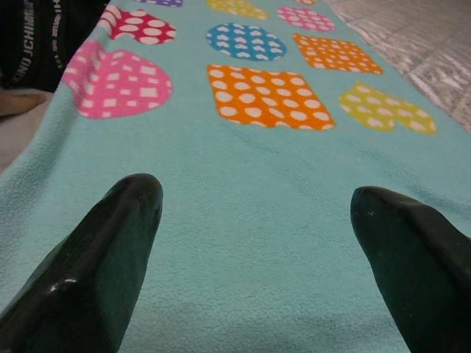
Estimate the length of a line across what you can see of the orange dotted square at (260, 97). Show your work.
True size ~ 13.7 cm
Edges: (213, 93), (322, 103)
Size in pixels = sqrt((322 - 213)**2 + (103 - 93)**2) = 109 px
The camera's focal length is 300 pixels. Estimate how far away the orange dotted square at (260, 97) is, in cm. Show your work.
Depth = focal length * true size / size in pixels = 300 * 13.7 / 109 = 37.7 cm
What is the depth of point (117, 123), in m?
0.28
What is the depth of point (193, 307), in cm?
17.1
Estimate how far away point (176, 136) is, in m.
0.28
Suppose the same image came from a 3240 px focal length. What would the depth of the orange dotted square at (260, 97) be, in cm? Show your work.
Depth = focal length * true size / size in pixels = 3240 * 13.7 / 109 = 407.2 cm
